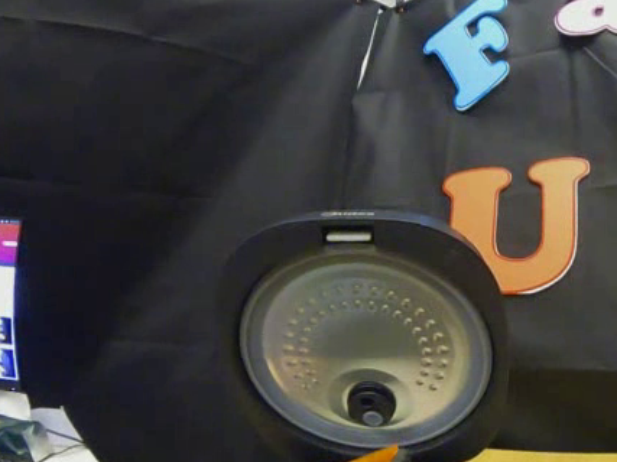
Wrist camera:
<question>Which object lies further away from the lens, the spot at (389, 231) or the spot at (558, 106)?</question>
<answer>the spot at (558, 106)</answer>
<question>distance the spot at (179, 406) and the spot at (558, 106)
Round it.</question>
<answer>41 in</answer>
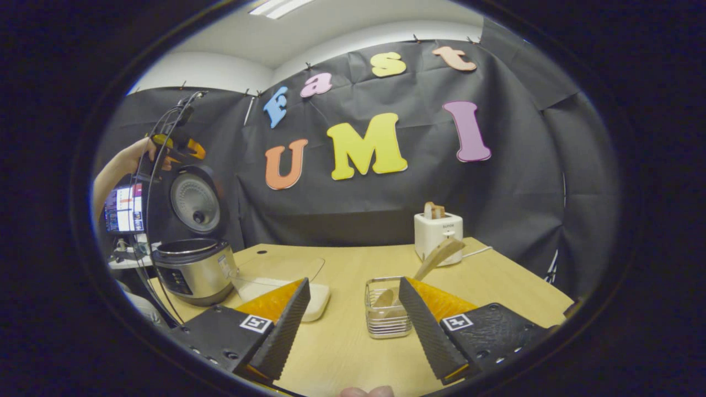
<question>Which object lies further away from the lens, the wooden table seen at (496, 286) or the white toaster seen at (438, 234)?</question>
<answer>the white toaster</answer>
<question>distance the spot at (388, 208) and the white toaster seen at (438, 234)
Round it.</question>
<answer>12 in</answer>
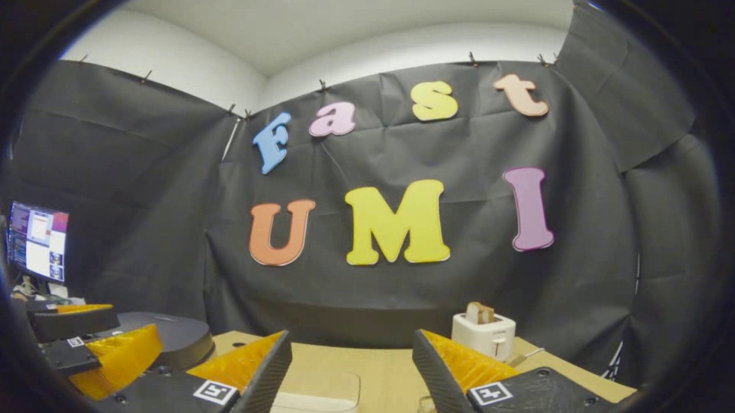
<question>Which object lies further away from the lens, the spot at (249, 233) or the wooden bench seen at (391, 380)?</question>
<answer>the spot at (249, 233)</answer>
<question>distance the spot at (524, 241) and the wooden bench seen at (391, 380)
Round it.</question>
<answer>24 in</answer>
